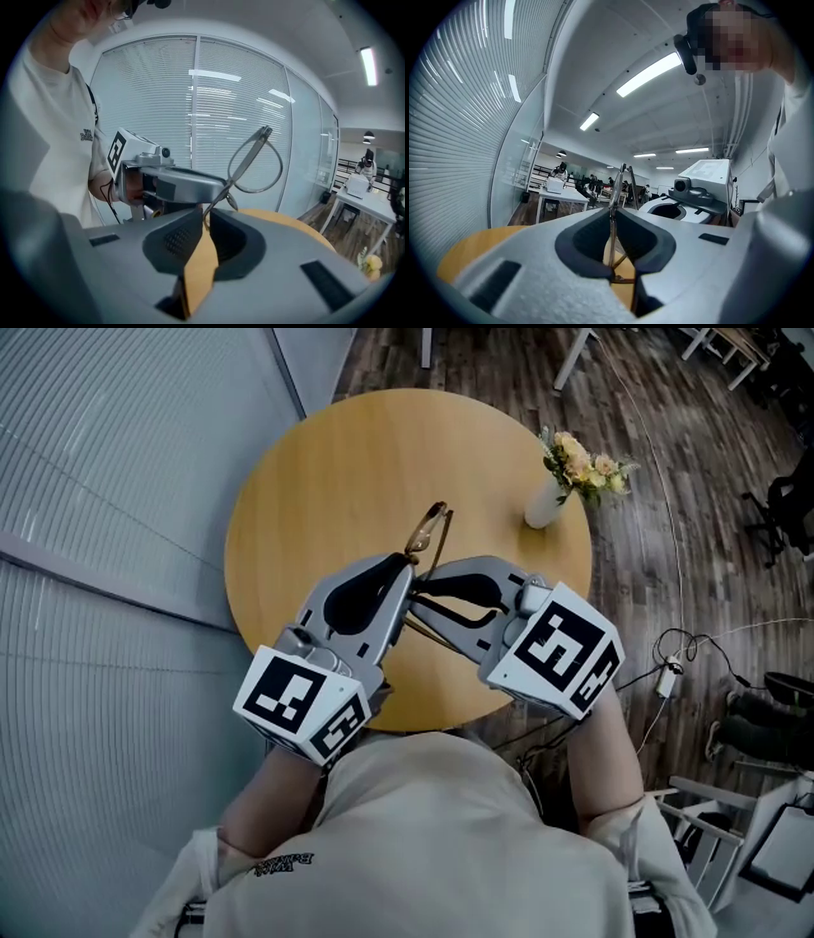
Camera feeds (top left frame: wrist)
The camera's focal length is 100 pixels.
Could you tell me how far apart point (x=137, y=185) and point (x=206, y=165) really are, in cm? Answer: 64.5
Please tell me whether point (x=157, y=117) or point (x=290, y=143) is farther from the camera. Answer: point (x=290, y=143)
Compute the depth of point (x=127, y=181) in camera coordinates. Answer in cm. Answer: 9.9
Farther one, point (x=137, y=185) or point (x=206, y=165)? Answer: point (x=206, y=165)
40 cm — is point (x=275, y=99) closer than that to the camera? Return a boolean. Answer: false
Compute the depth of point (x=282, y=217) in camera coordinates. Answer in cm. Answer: 56.9
